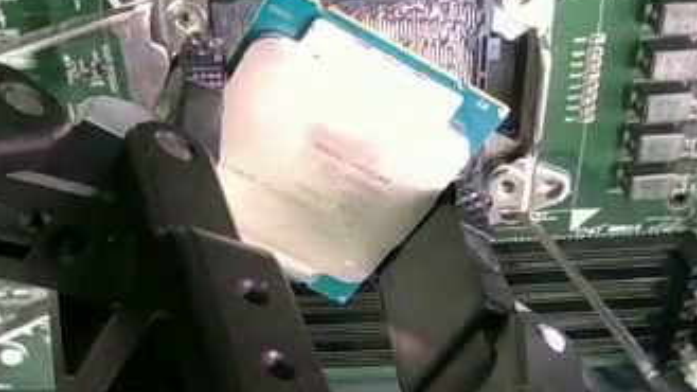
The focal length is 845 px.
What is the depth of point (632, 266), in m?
0.213
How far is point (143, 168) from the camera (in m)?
0.104
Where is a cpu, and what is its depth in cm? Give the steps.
Position in the image: (346, 141)
Edges: (223, 90), (430, 207)
Apparent size = sqrt((430 - 223)**2 + (207 - 90)**2) = 238 px
Actual size ~ 4.3 cm
Depth = focal length * actual size / apparent size = 845 * 4.3 / 238 = 15.3 cm
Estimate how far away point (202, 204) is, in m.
0.101
